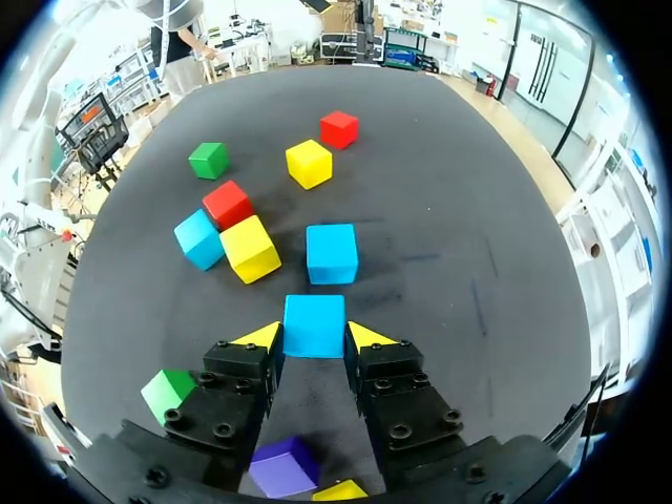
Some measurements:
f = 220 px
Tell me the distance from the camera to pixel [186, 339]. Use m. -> 0.131m
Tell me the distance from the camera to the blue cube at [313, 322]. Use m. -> 0.103m
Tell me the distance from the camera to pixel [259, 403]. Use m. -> 0.059m
